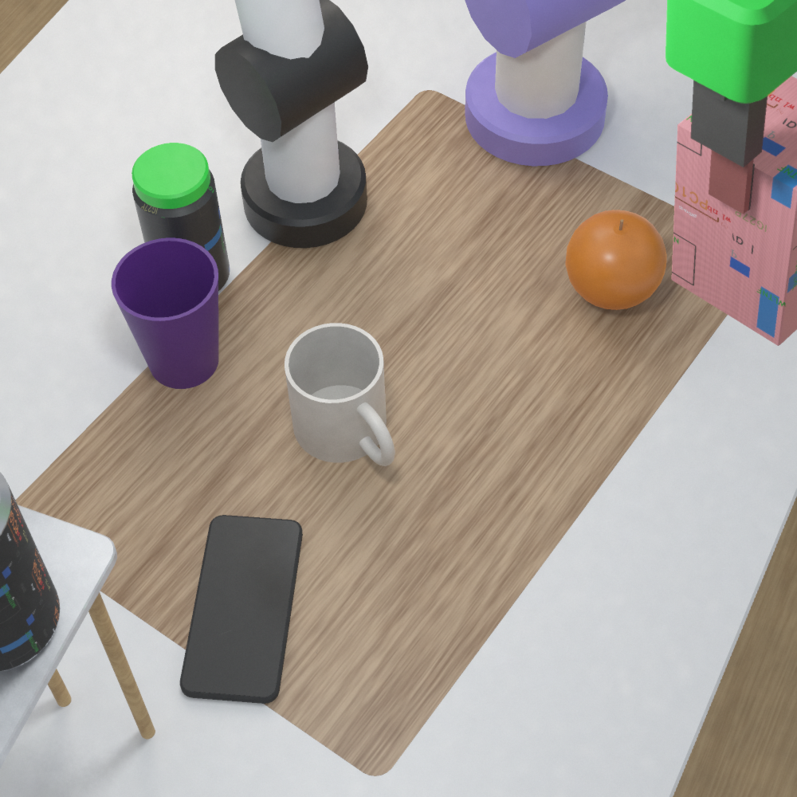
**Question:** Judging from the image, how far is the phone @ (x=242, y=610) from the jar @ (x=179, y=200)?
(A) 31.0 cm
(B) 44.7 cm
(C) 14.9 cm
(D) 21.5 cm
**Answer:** A

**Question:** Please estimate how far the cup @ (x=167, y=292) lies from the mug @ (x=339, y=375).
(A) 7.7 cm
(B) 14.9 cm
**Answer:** B

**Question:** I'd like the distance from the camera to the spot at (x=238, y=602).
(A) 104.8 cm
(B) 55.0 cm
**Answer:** A

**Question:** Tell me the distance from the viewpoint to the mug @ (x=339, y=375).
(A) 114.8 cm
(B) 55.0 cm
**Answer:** A

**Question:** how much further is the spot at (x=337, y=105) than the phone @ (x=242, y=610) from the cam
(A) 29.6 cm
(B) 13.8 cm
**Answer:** A

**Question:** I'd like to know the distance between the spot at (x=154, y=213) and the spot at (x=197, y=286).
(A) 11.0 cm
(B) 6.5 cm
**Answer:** B

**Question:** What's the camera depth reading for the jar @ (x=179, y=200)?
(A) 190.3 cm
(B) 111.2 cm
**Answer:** B

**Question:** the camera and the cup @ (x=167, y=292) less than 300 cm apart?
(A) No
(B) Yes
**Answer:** B

